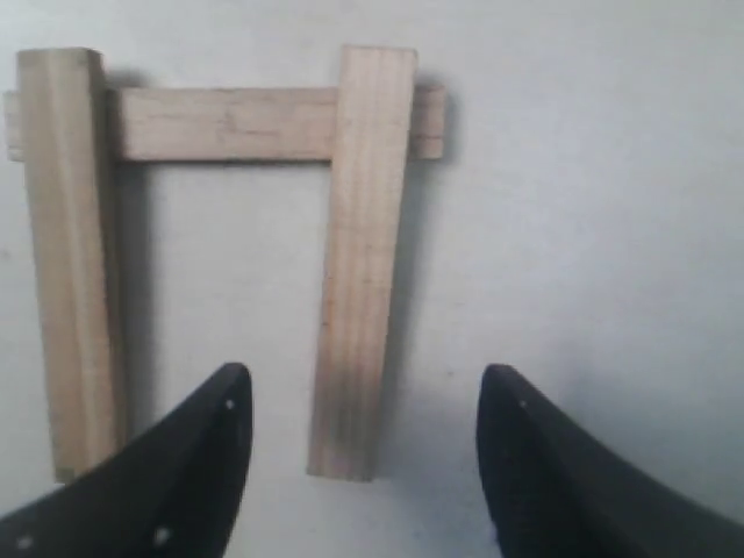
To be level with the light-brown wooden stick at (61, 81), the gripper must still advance 2.9 cm.
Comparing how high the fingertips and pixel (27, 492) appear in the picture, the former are higher.
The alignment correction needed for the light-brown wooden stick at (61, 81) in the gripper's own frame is 6.6 cm to the left and 6.3 cm up.
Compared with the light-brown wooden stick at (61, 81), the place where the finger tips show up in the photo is lower.
